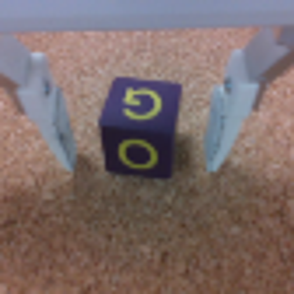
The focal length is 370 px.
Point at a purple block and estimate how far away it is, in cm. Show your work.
Position in the image: (138, 120)
Edge pixels: (132, 174), (143, 80)
Size in pixels = √((143 − 132)² + (174 − 80)²) = 95 px
Real size ≈ 4.7 cm
Distance = focal length × real size / size in pixels = 370 × 4.7 / 95 = 18.3 cm
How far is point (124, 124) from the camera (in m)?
0.165
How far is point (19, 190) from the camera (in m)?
0.183
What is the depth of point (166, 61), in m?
0.251
